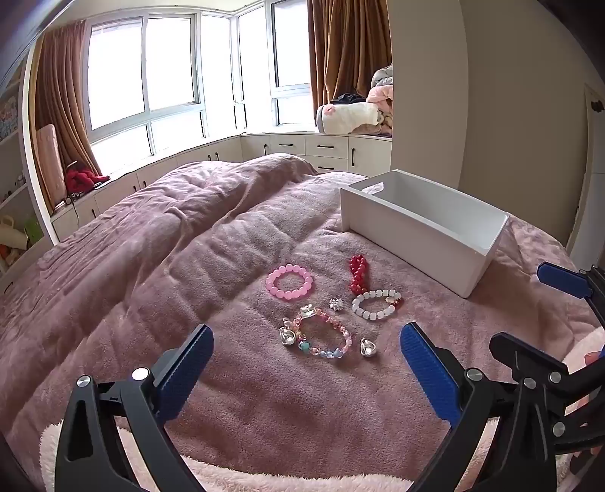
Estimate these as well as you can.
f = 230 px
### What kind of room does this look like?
It looks like a bedroom with a wide bay window.

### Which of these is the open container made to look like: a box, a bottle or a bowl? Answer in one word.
Box

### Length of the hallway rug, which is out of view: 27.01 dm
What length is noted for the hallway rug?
27.01 dm

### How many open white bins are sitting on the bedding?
There is one open white bin on the bedding.

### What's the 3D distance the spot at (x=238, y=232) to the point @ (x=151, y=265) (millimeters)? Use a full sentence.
A string stretched from the spot at (x=238, y=232) to the point @ (x=151, y=265) would measure 186 millimeters.

